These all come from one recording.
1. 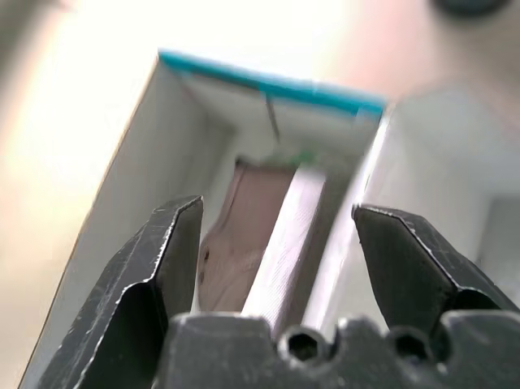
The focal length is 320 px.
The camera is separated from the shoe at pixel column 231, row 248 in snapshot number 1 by 0.179 meters.
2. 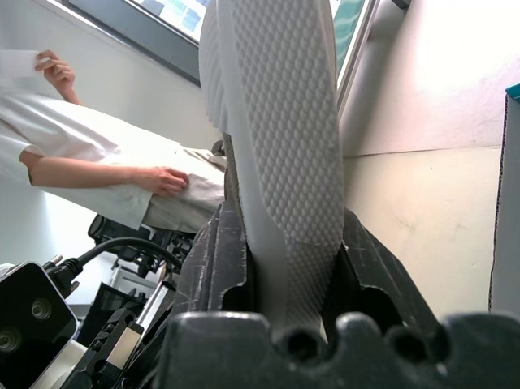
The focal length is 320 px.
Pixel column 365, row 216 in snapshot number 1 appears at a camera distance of 0.096 meters.
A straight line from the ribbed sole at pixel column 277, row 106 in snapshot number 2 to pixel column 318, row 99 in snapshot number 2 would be 0.008 meters long.
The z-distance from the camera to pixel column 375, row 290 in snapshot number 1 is 0.088 meters.
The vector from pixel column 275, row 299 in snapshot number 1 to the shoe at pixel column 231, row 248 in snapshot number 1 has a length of 0.038 meters.
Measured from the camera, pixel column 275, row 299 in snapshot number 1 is 0.156 meters away.
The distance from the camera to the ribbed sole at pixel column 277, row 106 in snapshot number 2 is 0.062 meters.
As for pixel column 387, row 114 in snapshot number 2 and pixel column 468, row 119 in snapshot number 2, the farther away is pixel column 387, row 114 in snapshot number 2.
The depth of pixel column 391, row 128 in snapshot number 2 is 0.363 meters.
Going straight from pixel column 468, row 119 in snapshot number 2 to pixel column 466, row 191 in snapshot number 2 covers 0.069 meters.
